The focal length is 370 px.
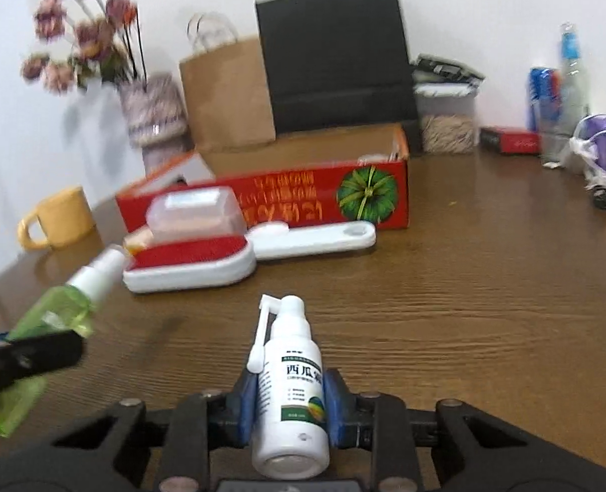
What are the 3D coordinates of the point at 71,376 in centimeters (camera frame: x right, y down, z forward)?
(-17.5, 9.4, 22.9)

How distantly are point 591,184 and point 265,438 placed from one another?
0.549 metres

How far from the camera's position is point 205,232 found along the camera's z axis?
34.0cm

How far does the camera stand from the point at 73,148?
2.984ft

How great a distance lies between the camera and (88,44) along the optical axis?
0.548 meters

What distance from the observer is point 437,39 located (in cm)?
61.1

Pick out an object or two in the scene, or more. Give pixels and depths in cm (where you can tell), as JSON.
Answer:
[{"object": "clear plastic container", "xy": [195, 214]}, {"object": "lint brush", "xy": [195, 262], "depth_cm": 30.3}, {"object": "red cardboard box", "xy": [315, 199], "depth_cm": 35.9}, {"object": "white spray bottle", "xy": [290, 394], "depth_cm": 11.9}]

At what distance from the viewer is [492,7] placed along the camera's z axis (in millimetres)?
546

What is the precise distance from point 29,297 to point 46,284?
0.030 m

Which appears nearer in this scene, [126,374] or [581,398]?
[581,398]

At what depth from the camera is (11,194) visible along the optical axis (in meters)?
1.053

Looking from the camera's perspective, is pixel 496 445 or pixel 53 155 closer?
pixel 496 445

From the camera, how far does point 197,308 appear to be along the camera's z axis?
0.288 metres

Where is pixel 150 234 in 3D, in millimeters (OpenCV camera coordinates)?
(-159, -15, 369)

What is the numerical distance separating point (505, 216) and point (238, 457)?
0.345 meters

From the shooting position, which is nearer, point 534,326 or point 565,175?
point 534,326

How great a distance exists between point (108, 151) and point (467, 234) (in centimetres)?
91.6

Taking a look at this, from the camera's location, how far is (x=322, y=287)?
0.940 ft
